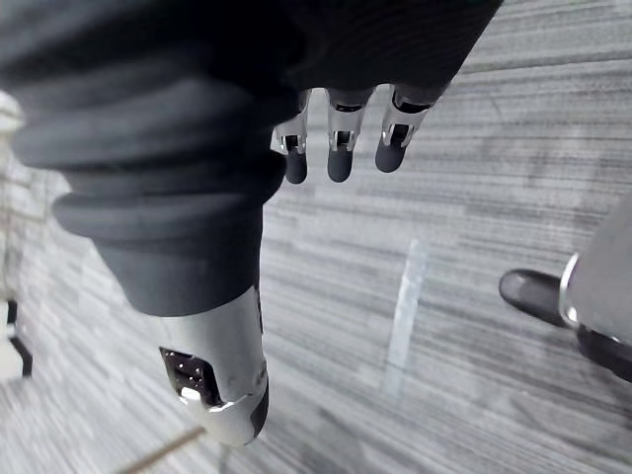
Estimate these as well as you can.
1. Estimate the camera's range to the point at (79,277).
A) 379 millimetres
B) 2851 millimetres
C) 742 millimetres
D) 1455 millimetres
D
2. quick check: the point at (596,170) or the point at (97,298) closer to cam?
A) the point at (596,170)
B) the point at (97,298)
A
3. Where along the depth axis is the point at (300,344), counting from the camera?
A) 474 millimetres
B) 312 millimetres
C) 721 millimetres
C
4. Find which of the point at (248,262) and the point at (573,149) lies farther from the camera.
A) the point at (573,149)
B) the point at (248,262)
A
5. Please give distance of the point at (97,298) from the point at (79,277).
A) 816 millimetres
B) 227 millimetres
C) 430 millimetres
B
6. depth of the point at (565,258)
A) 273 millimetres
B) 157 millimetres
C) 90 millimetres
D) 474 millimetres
D
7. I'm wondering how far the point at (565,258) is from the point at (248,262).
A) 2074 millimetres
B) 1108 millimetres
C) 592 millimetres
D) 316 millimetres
C
